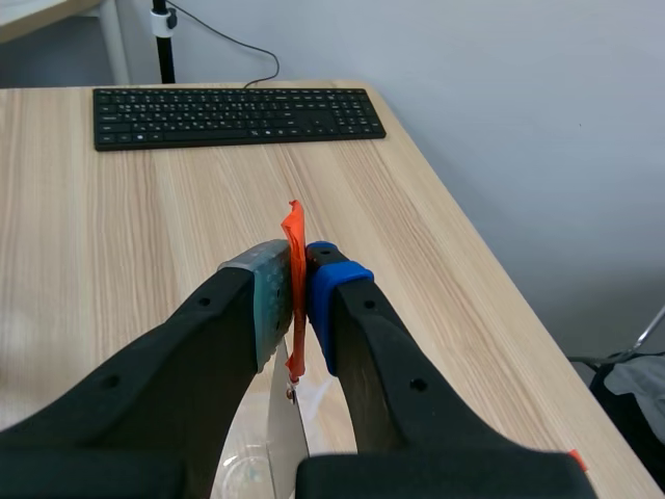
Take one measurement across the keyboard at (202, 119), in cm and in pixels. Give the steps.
Actual size ≈ 40.7 cm
Edge pixels: (94, 119), (378, 119)
Size in the image = 378 - 94 = 284 px
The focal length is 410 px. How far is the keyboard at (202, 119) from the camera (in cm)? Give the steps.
Distance from the camera = focal length × actual size / size in the image = 410 × 40.7 / 284 = 58.8 cm
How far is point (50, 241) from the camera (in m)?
0.421
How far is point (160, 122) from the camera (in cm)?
54.9
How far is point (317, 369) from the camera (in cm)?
39.9
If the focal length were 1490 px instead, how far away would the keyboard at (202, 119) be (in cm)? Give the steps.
Distance from the camera = focal length × actual size / size in the image = 1490 × 40.7 / 284 = 213.5 cm
